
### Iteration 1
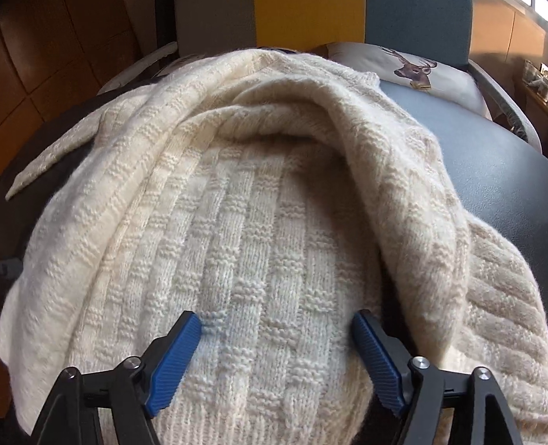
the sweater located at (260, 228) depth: 13 centimetres
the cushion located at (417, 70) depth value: 47 centimetres
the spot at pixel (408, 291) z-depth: 9 centimetres
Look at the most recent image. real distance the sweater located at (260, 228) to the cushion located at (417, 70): 66 centimetres

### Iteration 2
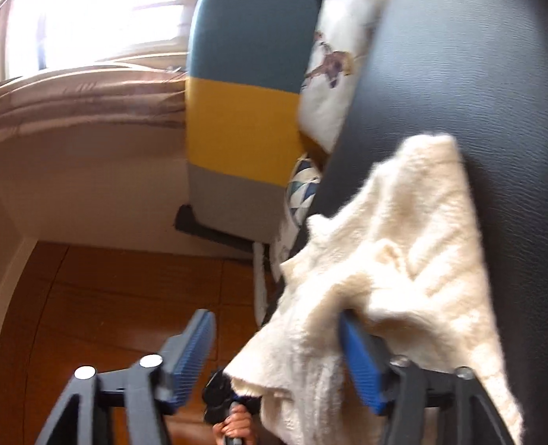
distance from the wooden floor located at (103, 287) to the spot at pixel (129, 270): 24 centimetres

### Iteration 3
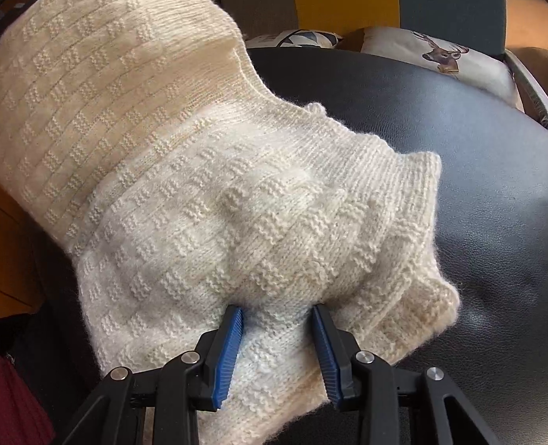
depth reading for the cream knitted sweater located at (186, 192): 14 centimetres
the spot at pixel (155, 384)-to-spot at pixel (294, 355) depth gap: 4 centimetres
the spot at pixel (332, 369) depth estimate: 7 centimetres
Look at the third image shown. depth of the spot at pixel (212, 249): 12 centimetres
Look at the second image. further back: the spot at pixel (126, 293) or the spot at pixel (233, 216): the spot at pixel (126, 293)
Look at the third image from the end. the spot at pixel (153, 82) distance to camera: 38 centimetres
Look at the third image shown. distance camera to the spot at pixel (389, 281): 10 centimetres
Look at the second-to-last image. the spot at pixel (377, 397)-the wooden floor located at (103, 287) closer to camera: the spot at pixel (377, 397)
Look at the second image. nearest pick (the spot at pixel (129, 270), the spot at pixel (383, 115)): the spot at pixel (383, 115)
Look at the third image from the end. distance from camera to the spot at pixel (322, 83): 15 centimetres
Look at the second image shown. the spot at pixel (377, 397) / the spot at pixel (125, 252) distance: 196 centimetres
